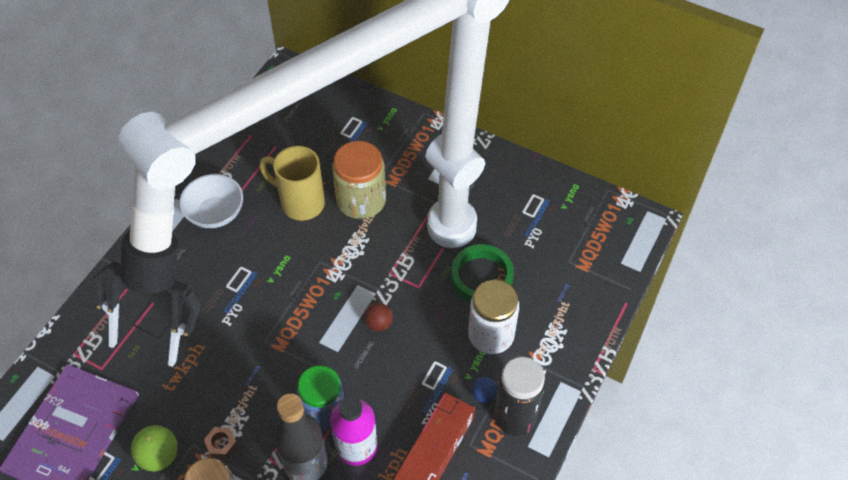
Between the mug at (301, 193) and pixel (169, 115), the greater distance from the camera belongs to pixel (169, 115).
Between pixel (835, 143) and the jar at (320, 393), the one more in the foreground is the jar at (320, 393).
The depth of pixel (553, 3) is 1.42 m.
Pixel (325, 255) lies at roughly 1.59 m from the camera.
